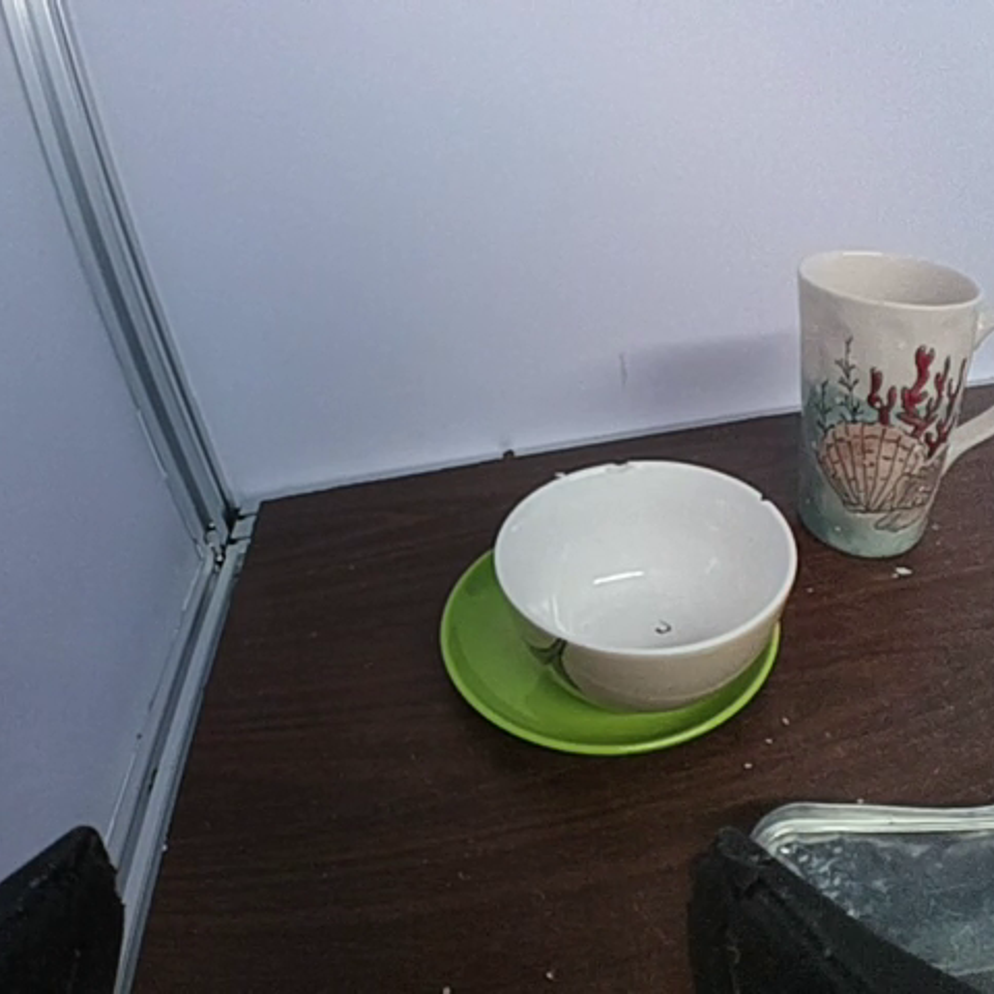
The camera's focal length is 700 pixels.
Of the two candidates, the white ceramic bowl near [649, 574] and the shell-patterned mug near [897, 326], the one nearest the TCP is the white ceramic bowl.
Measured left/right from the fingertips, the green saucer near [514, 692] sits 46 mm right.
The gripper's remaining advance to be level with the green saucer is 161 mm.
